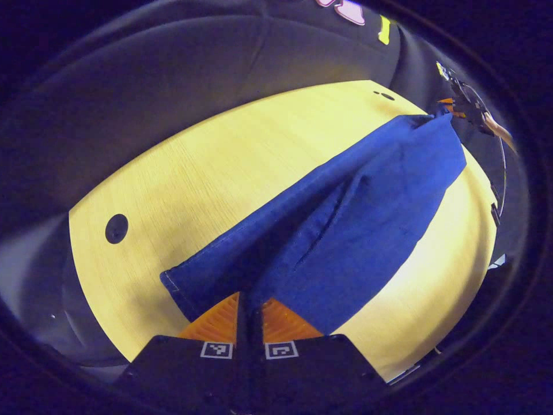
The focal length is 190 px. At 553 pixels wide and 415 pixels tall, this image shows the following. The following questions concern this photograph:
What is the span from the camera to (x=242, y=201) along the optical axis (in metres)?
0.249

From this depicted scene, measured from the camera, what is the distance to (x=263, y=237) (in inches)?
8.78

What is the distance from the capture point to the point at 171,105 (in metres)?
0.221

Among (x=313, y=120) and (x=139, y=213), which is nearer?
(x=139, y=213)

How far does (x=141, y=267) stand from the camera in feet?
0.648

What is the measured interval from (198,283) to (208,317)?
11.4cm

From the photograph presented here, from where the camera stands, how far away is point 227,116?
13.29 inches

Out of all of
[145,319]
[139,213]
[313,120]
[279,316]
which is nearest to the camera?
[279,316]

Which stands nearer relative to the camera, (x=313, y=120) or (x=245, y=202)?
(x=245, y=202)

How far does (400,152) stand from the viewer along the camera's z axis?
0.307 m

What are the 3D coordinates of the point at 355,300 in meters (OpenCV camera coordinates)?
(0.105, 0.130, 0.191)

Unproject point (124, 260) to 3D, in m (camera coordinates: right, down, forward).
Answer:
(-0.228, 0.092, 0.199)

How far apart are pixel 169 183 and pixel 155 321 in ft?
0.808

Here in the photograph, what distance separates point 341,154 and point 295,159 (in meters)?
0.083

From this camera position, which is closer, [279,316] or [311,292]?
[279,316]

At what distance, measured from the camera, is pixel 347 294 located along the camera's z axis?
19.3 cm

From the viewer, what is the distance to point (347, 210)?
23.7cm

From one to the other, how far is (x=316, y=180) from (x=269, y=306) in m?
0.202

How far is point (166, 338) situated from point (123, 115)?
0.998ft

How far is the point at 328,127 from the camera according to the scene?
33.4 cm

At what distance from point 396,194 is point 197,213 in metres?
0.316

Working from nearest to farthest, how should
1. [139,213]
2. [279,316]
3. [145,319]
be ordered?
[279,316] < [145,319] < [139,213]

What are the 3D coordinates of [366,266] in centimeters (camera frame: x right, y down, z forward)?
(12.1, 8.5, 21.1)
